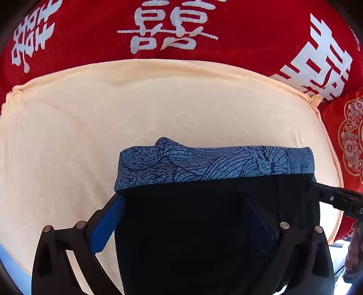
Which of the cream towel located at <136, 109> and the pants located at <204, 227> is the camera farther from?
the cream towel
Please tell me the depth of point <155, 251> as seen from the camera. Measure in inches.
3.9 in
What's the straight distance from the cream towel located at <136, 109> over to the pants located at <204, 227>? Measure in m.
0.192 m
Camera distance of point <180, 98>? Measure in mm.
222 mm
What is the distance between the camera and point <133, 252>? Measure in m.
0.098 m
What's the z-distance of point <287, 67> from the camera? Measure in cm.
21.9 cm
